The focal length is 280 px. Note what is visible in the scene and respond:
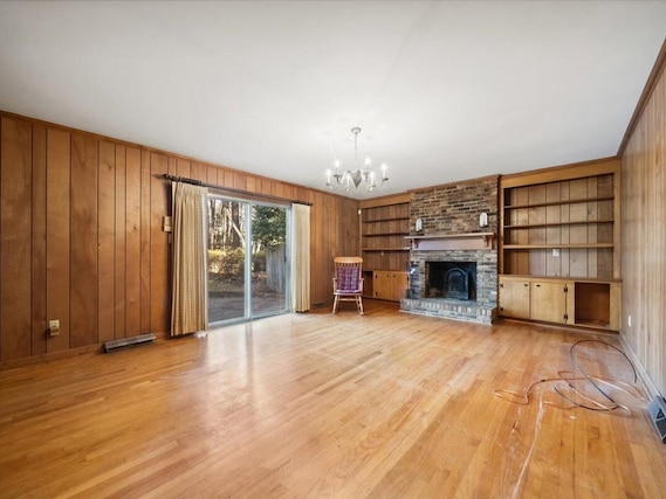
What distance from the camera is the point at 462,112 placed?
2.66 metres

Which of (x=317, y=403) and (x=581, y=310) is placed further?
(x=581, y=310)

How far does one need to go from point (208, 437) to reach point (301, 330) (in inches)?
94.1

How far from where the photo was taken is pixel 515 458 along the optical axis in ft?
5.13

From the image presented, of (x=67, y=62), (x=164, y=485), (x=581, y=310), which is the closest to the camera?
(x=164, y=485)

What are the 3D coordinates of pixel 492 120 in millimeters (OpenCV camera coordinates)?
(1546, -1264, 2852)

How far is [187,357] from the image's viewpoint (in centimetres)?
291

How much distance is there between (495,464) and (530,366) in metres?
1.72

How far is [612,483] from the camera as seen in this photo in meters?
1.43

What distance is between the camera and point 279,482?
134 centimetres

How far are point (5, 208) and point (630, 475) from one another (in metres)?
4.88

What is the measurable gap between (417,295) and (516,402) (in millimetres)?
3519

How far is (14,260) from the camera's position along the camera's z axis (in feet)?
8.15

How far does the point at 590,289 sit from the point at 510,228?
139 centimetres

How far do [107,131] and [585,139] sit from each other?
5385 mm

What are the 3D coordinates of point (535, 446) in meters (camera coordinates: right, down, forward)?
(1.14, 1.12, 1.67)

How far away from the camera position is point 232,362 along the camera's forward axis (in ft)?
9.10

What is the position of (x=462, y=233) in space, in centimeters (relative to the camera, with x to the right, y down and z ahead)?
(233, -30, 524)

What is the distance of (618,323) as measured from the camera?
3960 mm

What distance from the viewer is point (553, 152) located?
152 inches

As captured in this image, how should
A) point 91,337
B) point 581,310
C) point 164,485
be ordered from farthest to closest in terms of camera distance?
point 581,310, point 91,337, point 164,485

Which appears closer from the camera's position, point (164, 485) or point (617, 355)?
point (164, 485)
